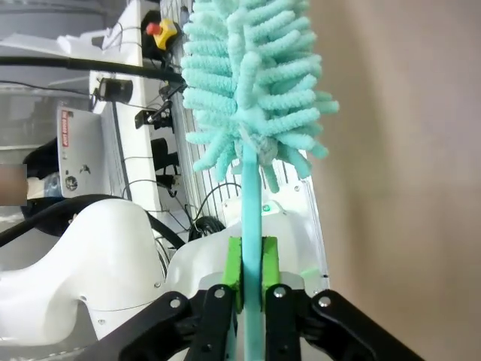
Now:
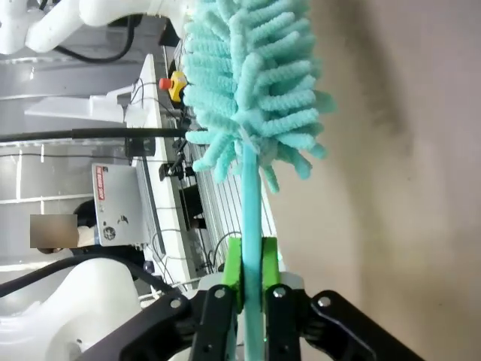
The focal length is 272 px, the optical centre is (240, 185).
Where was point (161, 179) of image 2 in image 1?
[138, 126]
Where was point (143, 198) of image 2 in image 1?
[108, 148]
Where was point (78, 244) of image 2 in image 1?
[27, 197]
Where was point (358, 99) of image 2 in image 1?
[412, 76]
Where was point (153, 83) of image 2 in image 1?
[137, 28]
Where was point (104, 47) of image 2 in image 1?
out of view
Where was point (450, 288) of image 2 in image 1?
[471, 225]
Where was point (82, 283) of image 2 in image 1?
[95, 229]
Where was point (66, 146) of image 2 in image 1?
[15, 93]
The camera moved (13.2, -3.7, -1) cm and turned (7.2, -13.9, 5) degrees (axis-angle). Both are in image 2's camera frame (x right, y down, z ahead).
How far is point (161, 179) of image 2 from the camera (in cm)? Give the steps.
Same point in image 1: (138, 126)
Lens distortion: too large to triangulate
Depth ~ 86.0 cm
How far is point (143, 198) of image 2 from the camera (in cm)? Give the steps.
Same point in image 1: (108, 148)
Lens distortion: too large to triangulate
Depth ~ 107.3 cm
